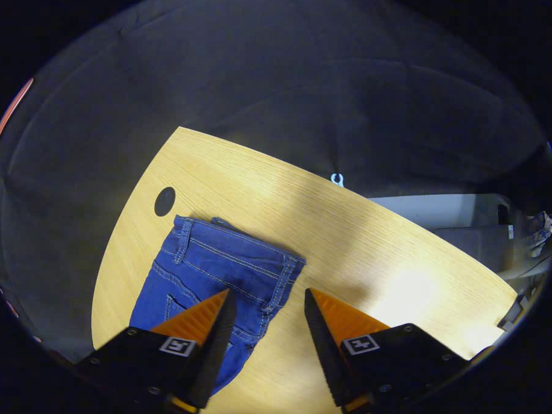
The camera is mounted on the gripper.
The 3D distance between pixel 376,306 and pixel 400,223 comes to 8.6 centimetres.
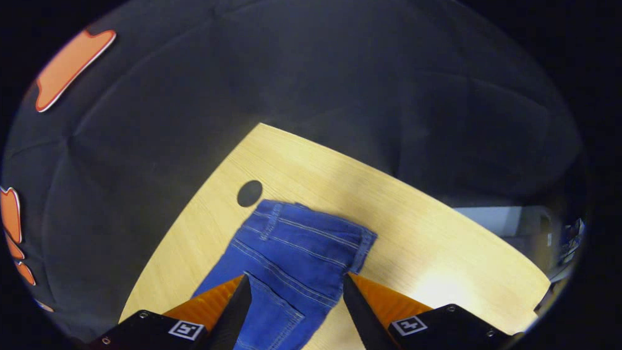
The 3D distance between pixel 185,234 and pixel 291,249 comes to 24.9 centimetres.
